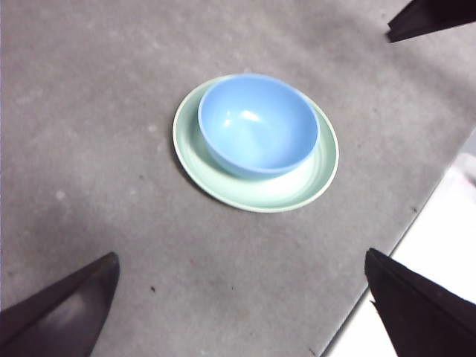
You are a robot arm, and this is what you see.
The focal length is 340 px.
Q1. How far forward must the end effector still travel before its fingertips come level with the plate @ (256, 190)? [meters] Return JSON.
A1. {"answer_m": 0.253}

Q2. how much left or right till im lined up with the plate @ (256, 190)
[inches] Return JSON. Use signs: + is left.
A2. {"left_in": -0.6}

